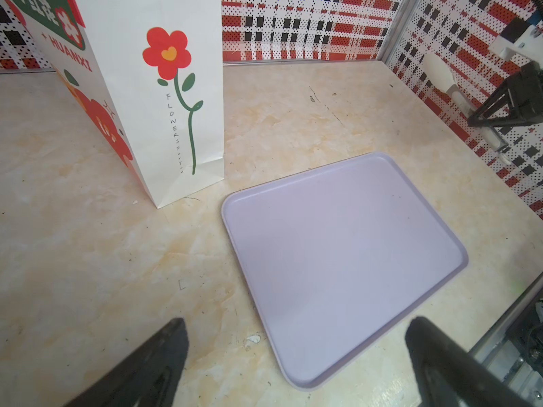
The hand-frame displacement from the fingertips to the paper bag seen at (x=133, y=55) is 133 mm left, 104 mm up and 160 mm forward.
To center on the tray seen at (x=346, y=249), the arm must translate right.
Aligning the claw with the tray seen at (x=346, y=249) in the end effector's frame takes 82 mm right and 144 mm down.
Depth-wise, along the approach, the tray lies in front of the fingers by 238 mm.
